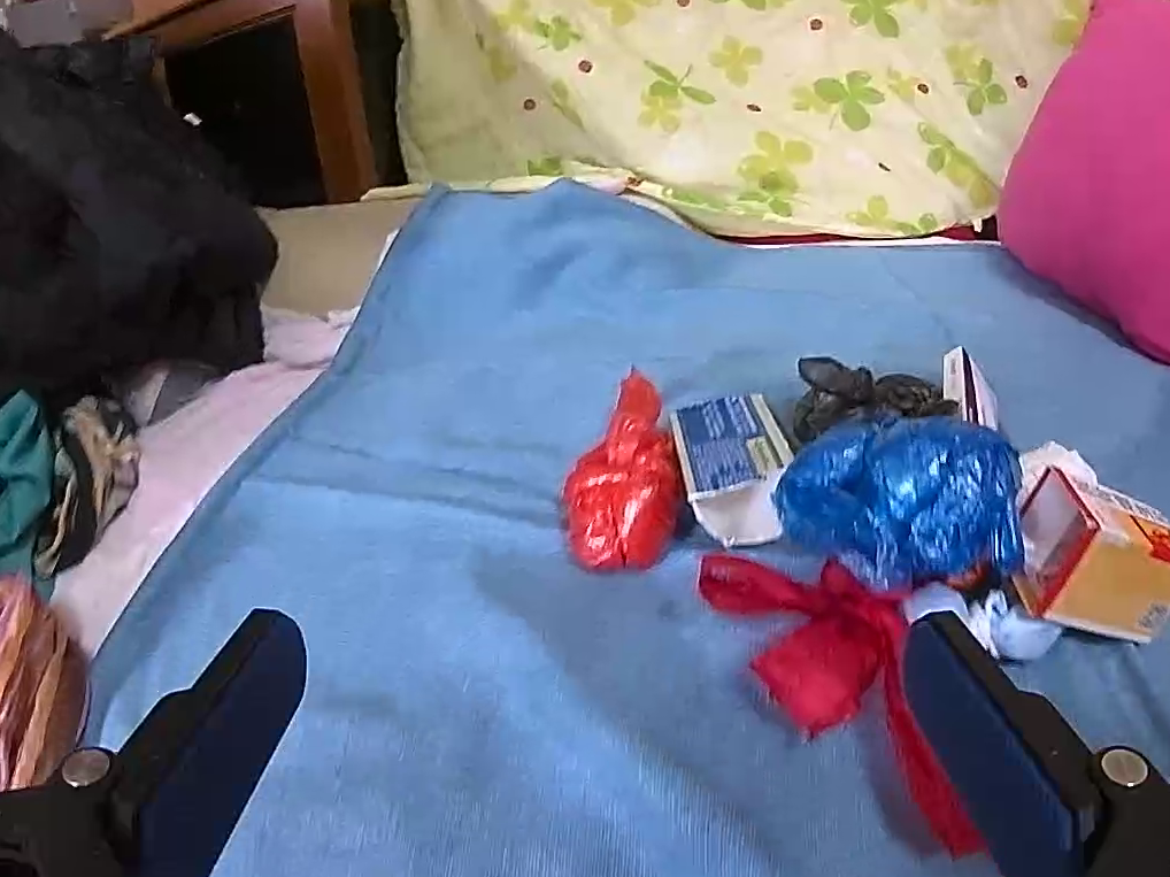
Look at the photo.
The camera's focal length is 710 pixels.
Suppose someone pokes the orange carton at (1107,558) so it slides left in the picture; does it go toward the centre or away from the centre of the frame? toward the centre
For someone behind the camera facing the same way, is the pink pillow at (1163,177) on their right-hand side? yes
